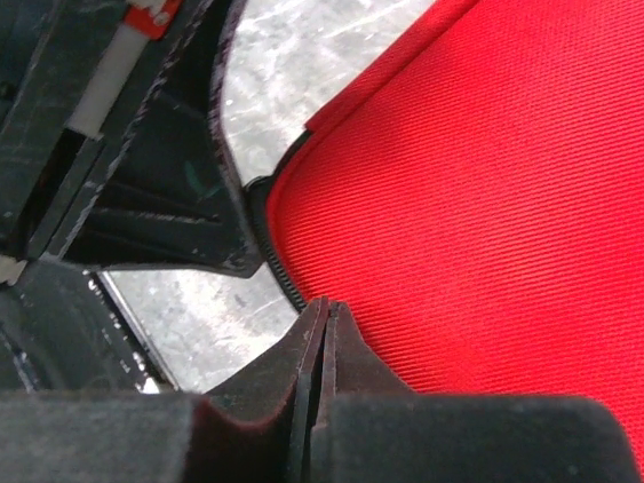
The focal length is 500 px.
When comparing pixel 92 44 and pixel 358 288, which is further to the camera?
pixel 358 288

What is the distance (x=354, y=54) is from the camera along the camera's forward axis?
286mm

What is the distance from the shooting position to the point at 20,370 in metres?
0.29

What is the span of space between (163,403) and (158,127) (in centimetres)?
12.5

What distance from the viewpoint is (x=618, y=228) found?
143 mm

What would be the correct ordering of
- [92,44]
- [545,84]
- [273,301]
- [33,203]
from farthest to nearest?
[273,301] > [545,84] > [33,203] > [92,44]

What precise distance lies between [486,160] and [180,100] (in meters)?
0.09

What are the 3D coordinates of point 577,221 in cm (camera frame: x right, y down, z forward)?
(7.7, -0.6, 14.6)

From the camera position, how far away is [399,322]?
0.511ft

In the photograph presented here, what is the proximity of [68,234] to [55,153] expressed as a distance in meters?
0.02

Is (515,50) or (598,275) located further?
(515,50)

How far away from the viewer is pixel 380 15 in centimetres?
28.6

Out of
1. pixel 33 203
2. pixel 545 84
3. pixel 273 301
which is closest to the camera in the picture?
pixel 33 203

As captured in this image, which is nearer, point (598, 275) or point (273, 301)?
point (598, 275)

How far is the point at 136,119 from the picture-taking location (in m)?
0.12

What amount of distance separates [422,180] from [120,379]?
0.21 metres

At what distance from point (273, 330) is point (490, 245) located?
0.483 ft

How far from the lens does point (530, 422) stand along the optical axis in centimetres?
3.1

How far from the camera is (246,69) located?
29.9 centimetres

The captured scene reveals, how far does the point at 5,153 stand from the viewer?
0.376 ft

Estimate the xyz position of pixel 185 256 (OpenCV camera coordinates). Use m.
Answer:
(-0.050, 0.006, 0.186)

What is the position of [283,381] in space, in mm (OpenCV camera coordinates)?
(-7, 24, 85)

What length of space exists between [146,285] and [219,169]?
0.498ft
